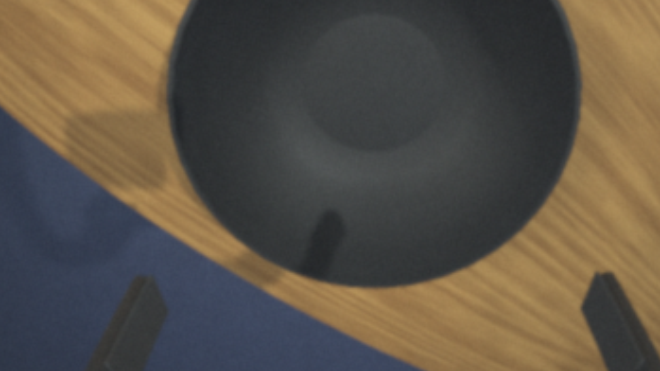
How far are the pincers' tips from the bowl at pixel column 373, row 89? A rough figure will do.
15 cm
